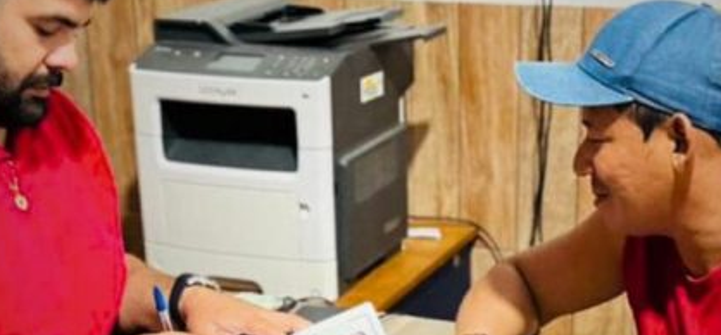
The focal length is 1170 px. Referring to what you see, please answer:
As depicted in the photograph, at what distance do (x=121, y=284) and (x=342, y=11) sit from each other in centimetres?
110

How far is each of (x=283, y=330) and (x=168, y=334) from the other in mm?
197

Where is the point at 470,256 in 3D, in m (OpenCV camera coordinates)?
(0.26, 0.21, 2.75)

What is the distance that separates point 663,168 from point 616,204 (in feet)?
0.30

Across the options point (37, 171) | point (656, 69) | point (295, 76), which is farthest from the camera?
point (295, 76)

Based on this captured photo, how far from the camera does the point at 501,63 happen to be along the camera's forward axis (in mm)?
2599

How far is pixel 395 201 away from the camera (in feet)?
8.22

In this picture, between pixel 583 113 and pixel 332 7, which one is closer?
pixel 583 113

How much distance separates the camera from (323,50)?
7.49 feet

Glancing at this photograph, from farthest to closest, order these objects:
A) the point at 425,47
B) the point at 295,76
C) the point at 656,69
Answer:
the point at 425,47 > the point at 295,76 > the point at 656,69

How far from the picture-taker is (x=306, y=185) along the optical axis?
2232 mm

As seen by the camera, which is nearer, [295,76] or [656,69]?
[656,69]

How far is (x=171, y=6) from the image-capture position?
9.35ft

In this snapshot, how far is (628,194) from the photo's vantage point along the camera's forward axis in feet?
4.51

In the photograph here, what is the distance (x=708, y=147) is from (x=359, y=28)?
1172mm

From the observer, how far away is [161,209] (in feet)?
7.83

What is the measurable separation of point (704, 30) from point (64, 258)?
0.86 metres

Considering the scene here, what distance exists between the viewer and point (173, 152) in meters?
2.39

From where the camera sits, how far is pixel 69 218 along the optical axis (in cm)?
158

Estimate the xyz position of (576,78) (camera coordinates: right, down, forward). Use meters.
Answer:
(0.25, -0.10, 1.38)

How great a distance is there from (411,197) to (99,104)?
84 centimetres

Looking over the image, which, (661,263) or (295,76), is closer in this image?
(661,263)

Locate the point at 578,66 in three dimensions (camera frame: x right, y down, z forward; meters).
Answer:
(0.26, -0.12, 1.40)
